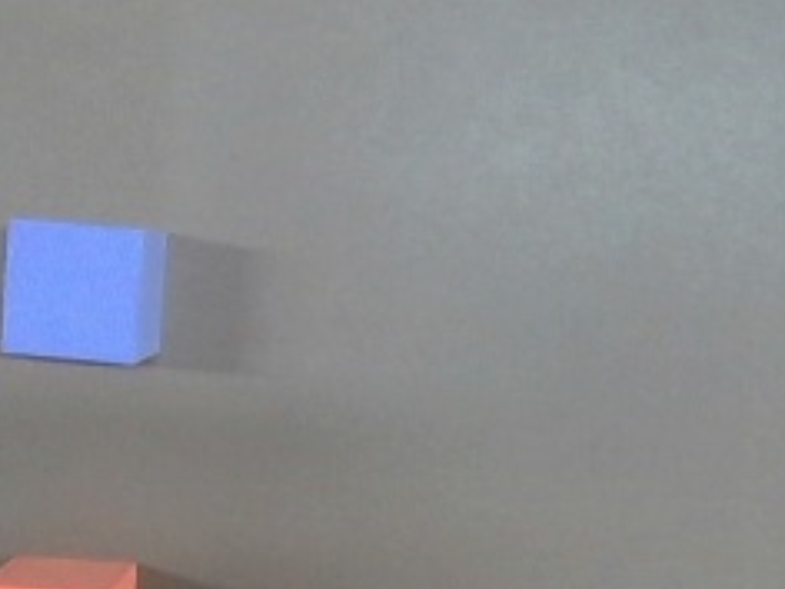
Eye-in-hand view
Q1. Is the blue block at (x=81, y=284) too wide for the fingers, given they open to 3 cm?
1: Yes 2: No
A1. 1

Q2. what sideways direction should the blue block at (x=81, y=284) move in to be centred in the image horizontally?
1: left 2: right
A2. 2

